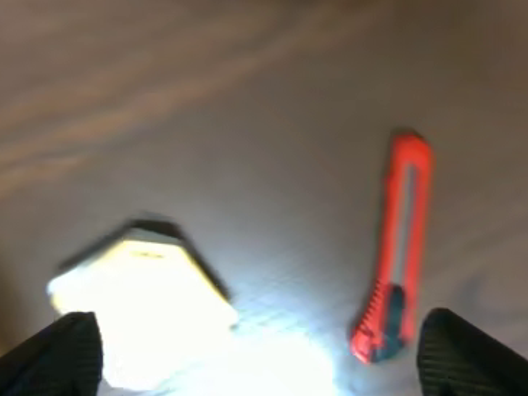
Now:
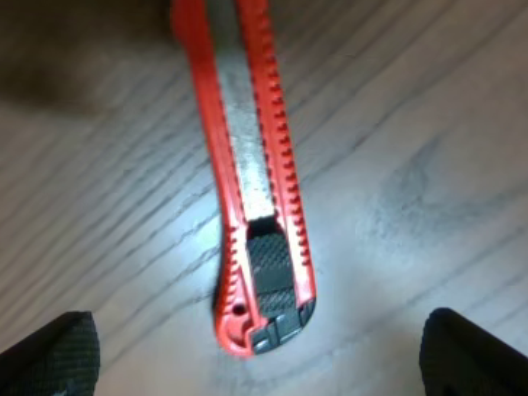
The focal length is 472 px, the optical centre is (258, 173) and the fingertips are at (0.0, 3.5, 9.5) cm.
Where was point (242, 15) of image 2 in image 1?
[416, 188]
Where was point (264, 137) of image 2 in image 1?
[409, 244]
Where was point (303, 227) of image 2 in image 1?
[413, 296]
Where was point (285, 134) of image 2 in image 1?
[420, 244]
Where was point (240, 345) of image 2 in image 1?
[361, 355]
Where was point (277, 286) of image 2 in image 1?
[392, 324]
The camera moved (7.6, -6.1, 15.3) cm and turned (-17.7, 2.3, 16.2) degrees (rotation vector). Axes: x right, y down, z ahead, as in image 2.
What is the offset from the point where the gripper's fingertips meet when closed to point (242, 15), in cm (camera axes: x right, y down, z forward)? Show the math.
In image 1: (416, 188)
Lens distortion: small
Without the rotation = (416, 188) rotated by (17.7, -2.3, -16.2) degrees = (380, -4)
Disparity in x = 380 - 242 = 138 px
Pixels from centre = 380 - 258 = 122 px
Depth = (focal length × move right - pixels from centre × move ahead) / disparity = (472 × 7.6 - 122 × 15.3) / 138 = (3587.2 - 1866.6) / 138 = 1720.6 / 138 = 12.5 cm
Right of the camera = (x - centre x) × depth / focal length = (242 - 258) × 12.5 / 472 = -0.4 cm
Down from the camera = (y - centre y) × depth / focal length = (15 - 173) × 12.5 / 472 = -4.2 cm
From the fingertips = (right, down, depth) - fingertips = (-0.4, -4.2, 12.5) - (0.0, 3.5, 9.5) = (-0.4, -7.7, 3.0) cm
If I closed now, would that point be between the fingertips? no
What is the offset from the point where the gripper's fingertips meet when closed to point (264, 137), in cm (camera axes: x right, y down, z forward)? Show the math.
In image 1: (409, 244)
Lens distortion: small
Without the rotation = (409, 244) rotated by (17.7, -2.3, -16.2) degrees = (384, 56)
Disparity in x = 384 - 264 = 120 px
Pixels from centre = 384 - 258 = 126 px
Depth = (focal length × move right - pixels from centre × move ahead) / disparity = (472 × 7.6 - 126 × 15.3) / 120 = (3587.2 - 1927.8) / 120 = 1659.4 / 120 = 13.8 cm
Right of the camera = (x - centre x) × depth / focal length = (264 - 258) × 13.8 / 472 = 0.2 cm
Down from the camera = (y - centre y) × depth / focal length = (137 - 173) × 13.8 / 472 = -1.1 cm
From the fingertips = (right, down, depth) - fingertips = (0.2, -1.1, 13.8) - (0.0, 3.5, 9.5) = (0.2, -4.6, 4.3) cm
If I closed now, would that point be between the fingertips? no
